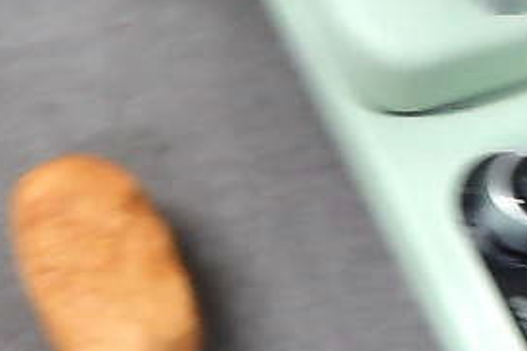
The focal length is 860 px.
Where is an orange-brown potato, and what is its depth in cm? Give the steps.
Position in the image: (106, 280)
Endpoints: (34, 306), (174, 249)
Span in pixels = √((174 - 34)² + (306 - 249)²) = 151 px
Physical span ≈ 5.0 cm
Depth = focal length × physical span / span in pixels = 860 × 5.0 / 151 = 28.5 cm
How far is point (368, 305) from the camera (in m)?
0.35
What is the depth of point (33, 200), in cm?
30.6
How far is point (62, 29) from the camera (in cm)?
39.3
